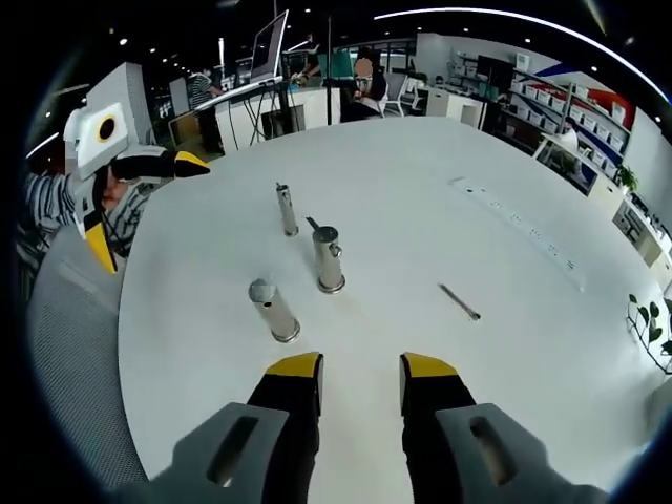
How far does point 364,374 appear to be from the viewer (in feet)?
0.51

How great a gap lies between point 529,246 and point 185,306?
0.45m

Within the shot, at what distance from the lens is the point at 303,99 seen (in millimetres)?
1606

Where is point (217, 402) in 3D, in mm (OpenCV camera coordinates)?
(-108, 119, 130)

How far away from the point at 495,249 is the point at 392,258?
14.4 cm

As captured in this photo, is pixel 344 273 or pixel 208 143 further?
pixel 208 143

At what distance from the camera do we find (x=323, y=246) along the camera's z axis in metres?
0.16

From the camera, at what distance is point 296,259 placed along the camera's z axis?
0.23 m

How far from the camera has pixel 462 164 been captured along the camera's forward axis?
1.385 feet

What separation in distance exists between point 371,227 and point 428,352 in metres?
0.16

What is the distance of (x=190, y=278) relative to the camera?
0.21 metres

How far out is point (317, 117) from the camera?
1.78 meters

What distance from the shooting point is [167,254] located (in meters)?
0.24

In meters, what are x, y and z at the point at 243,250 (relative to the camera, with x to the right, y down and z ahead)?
(-0.127, -0.009, 0.244)

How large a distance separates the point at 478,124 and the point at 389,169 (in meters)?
3.79

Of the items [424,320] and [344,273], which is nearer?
[424,320]

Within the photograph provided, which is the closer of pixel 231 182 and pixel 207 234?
pixel 207 234

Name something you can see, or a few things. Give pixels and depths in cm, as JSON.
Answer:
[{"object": "bare pin", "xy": [460, 302], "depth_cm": 19.5}]
